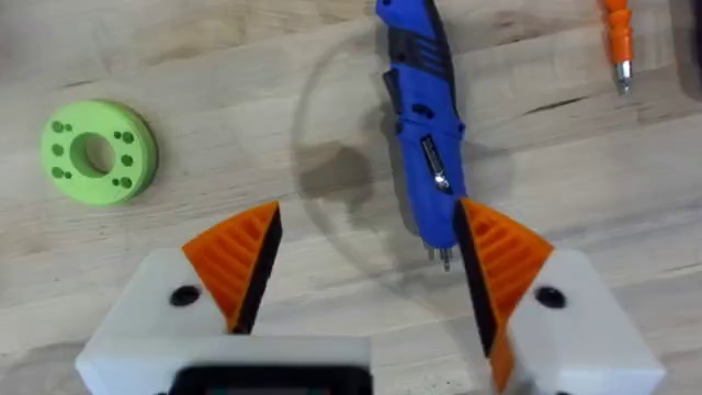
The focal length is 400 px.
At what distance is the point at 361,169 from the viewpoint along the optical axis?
35.7cm

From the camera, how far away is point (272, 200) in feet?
1.192

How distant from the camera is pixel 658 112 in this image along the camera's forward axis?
34.5cm

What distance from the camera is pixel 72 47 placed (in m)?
0.337

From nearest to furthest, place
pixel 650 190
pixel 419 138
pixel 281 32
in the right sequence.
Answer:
1. pixel 419 138
2. pixel 281 32
3. pixel 650 190

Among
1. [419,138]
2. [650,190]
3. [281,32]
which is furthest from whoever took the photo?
[650,190]

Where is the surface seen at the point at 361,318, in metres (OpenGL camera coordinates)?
(0.005, -0.123, -0.387)

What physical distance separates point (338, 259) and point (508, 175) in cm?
17.2

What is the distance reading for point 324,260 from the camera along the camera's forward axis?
0.375 metres

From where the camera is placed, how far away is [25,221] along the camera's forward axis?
369 millimetres

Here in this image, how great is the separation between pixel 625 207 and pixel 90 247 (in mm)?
493

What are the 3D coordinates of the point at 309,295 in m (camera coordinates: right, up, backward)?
(-0.044, -0.099, -0.382)

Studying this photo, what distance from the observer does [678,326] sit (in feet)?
1.263

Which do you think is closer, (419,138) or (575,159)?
(419,138)

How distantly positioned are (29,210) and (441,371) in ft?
1.371

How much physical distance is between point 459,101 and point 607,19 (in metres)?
0.135

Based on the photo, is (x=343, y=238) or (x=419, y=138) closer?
(x=419, y=138)

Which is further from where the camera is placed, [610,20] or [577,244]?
[577,244]

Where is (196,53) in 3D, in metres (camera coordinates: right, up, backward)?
(-0.134, 0.117, -0.338)

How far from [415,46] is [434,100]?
4.2cm

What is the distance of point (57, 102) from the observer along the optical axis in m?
0.347

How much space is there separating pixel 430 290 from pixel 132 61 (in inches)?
13.10

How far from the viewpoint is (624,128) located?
0.348 metres
